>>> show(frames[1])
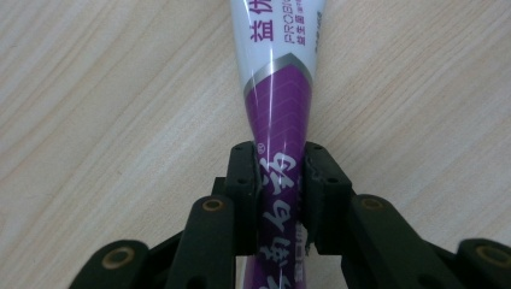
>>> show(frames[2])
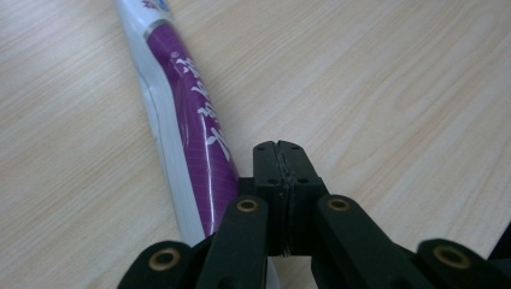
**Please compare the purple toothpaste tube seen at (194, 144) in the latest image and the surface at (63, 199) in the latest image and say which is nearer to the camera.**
The purple toothpaste tube seen at (194, 144) in the latest image.

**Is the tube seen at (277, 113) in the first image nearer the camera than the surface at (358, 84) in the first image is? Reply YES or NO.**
YES.

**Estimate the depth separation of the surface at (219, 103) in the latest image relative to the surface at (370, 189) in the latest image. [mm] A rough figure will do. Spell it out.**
Twenty-three millimetres.

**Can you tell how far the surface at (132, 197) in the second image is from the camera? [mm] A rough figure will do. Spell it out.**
One hundred twenty-five millimetres.

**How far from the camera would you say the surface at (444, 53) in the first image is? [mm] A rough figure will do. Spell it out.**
One hundred twelve millimetres.

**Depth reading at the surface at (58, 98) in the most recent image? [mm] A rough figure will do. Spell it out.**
One hundred fifty-one millimetres.

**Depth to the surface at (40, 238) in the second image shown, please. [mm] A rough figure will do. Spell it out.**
One hundred nineteen millimetres.

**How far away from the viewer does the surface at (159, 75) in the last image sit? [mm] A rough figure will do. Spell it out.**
One hundred twenty-six millimetres.

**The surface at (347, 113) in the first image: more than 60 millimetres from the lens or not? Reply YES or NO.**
YES.

